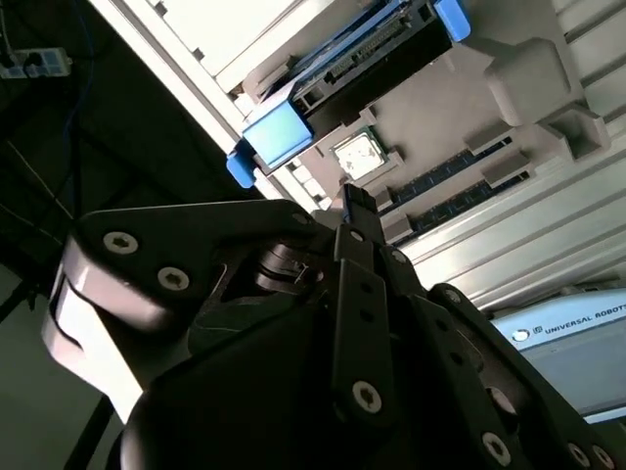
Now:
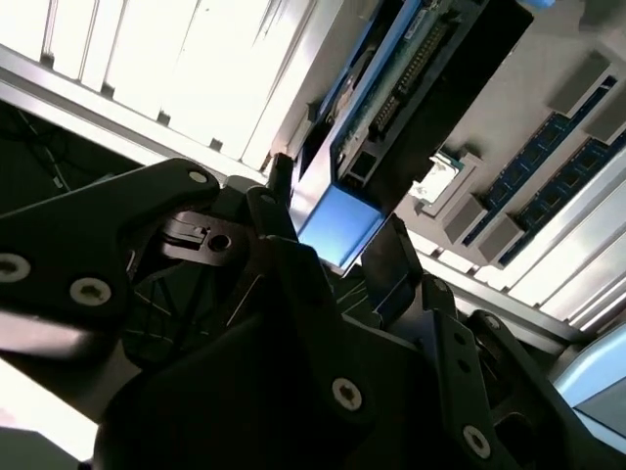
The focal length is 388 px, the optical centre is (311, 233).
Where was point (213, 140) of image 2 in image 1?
[197, 50]
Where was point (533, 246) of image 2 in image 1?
[418, 247]
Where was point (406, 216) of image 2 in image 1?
[331, 184]
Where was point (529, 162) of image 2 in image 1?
[436, 177]
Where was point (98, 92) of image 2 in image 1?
out of view
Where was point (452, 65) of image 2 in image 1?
[394, 53]
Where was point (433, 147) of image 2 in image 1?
[363, 104]
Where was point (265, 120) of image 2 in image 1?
[250, 53]
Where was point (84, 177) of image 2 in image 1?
[30, 38]
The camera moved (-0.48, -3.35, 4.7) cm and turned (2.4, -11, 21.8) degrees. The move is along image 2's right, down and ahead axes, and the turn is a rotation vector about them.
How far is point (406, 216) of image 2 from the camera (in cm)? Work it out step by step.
In image 1: (331, 184)
Lens distortion: small
Without the rotation = (331, 184) rotated by (-2.4, 11, -21.8) degrees = (388, 181)
Disparity in y = 181 − 216 = -35 px
Pixels from centre = 181 − 233 = -52 px
Depth = (focal length × move down − pixels from centre × move ahead) / disparity = (388 × (-3.35) − (-52) × 4.7) / (-35) = (-1299.8 − (-244.4)) / (-35) = -1055.4 / (-35) = 30.2 cm
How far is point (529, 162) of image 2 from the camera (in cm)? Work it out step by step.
In image 1: (436, 177)
Lens distortion: small
Without the rotation = (436, 177) rotated by (-2.4, 11, -21.8) degrees = (491, 129)
Disparity in x = 491 − 529 = -38 px
Pixels from centre = 491 − 311 = 180 px
Depth = (focal length × move right − pixels from centre × move ahead) / disparity = (388 × (-0.48) − 180 × 4.7) / (-38) = (-186.24 − 846) / (-38) = -1032.24 / (-38) = 27.2 cm
